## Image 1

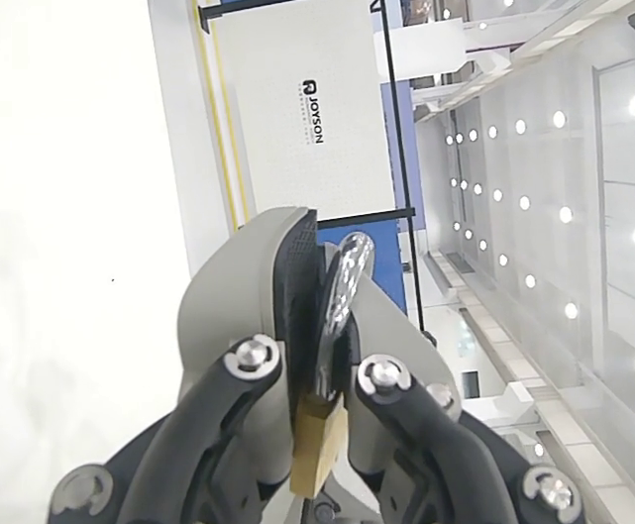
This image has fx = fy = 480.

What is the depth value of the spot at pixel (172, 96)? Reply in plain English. Seen from the camera, the spot at pixel (172, 96) lies at a depth of 8.0 ft.
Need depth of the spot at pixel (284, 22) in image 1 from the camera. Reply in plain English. Along the camera's viewing axis, the spot at pixel (284, 22) in image 1 is 9.7 ft out.
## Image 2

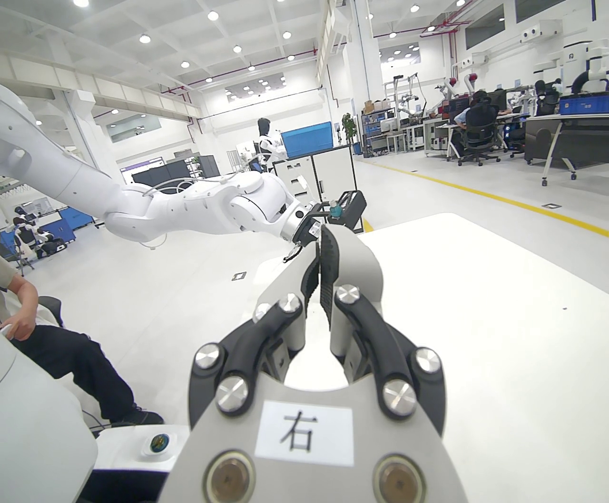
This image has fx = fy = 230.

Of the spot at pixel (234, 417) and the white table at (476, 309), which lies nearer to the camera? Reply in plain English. In this photo, of the spot at pixel (234, 417) and the white table at (476, 309), the one closer to the camera is the spot at pixel (234, 417).
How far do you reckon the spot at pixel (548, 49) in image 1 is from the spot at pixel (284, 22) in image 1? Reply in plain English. A straight line from the spot at pixel (548, 49) in image 1 to the spot at pixel (284, 22) in image 1 would be 22.5 ft long.
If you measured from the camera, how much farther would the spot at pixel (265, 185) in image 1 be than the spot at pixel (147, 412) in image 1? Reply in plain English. The spot at pixel (265, 185) in image 1 is more remote from the camera than the spot at pixel (147, 412) in image 1 by 9.1 ft.
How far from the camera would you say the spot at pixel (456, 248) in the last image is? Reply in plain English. In camera coordinates, the spot at pixel (456, 248) in the last image has a depth of 1.6 ft.
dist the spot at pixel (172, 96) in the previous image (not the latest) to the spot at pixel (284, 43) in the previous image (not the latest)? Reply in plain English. The 3D distance between the spot at pixel (172, 96) in the previous image (not the latest) and the spot at pixel (284, 43) in the previous image (not the latest) comes to 3.1 ft.
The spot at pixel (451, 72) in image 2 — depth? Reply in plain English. The range from the camera to the spot at pixel (451, 72) in image 2 is 20.1 ft.
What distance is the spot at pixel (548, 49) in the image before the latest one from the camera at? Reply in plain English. The distance between the lens and the spot at pixel (548, 49) in the image before the latest one is 26.1 ft.
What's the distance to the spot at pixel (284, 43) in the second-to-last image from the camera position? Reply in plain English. The spot at pixel (284, 43) in the second-to-last image lies at roughly 9.8 ft from the camera.
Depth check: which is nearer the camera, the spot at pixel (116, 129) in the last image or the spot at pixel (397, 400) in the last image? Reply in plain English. Of the spot at pixel (116, 129) in the last image and the spot at pixel (397, 400) in the last image, nearest the camera position is the spot at pixel (397, 400) in the last image.
